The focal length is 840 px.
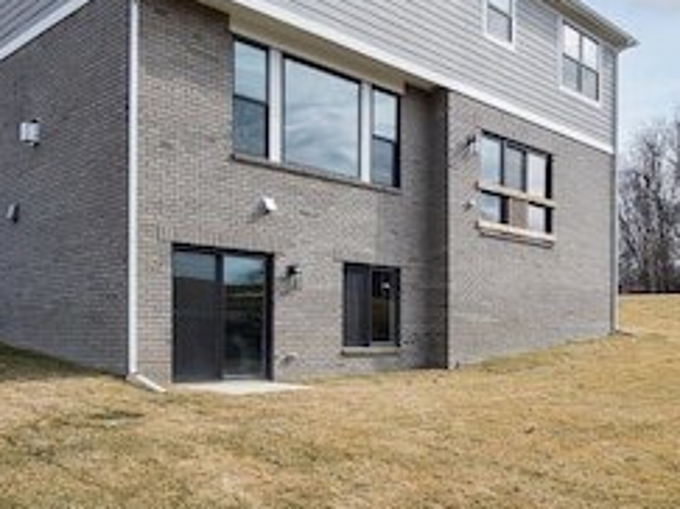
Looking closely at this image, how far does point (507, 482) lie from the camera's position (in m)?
6.35

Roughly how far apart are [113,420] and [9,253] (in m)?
5.98

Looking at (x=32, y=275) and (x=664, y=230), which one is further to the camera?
(x=664, y=230)

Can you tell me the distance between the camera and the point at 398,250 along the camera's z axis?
44.8ft

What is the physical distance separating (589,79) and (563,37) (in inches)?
56.3

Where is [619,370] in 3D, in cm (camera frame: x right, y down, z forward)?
(448, 186, 1320)

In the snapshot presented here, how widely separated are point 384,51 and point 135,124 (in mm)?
4479

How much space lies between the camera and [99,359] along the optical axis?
10325 mm

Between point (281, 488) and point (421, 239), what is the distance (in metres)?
8.59

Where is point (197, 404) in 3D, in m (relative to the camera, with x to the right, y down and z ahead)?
(-1.47, 1.56, 8.79)

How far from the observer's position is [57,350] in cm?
1119

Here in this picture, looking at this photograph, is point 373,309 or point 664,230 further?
point 664,230

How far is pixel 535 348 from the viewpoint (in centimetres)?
1635

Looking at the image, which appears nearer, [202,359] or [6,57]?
[202,359]

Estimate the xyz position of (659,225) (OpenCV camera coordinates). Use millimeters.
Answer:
(18677, -1697, 48407)

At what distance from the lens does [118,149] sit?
33.5 feet

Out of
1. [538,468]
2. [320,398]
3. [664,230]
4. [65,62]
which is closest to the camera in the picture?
[538,468]

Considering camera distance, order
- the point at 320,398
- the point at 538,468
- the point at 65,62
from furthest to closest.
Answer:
the point at 65,62, the point at 320,398, the point at 538,468

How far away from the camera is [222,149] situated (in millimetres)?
11055

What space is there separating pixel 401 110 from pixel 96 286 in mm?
6013

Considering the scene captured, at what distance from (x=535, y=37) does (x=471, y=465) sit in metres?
12.0

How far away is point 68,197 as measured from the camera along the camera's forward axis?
1116cm

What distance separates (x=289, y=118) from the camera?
477 inches
